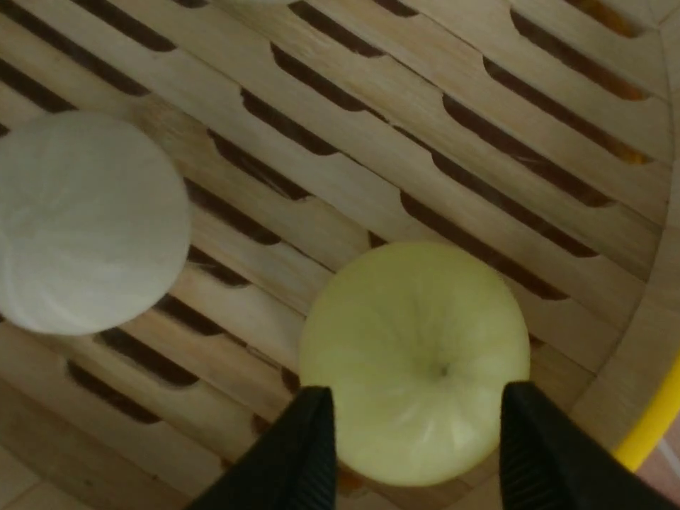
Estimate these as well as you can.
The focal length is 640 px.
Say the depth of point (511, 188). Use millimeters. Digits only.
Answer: 183
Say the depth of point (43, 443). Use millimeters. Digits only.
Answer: 191
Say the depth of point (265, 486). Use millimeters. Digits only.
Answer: 82
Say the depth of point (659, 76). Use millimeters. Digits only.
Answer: 169
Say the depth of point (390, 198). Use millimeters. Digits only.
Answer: 185
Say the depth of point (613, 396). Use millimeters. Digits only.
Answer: 160
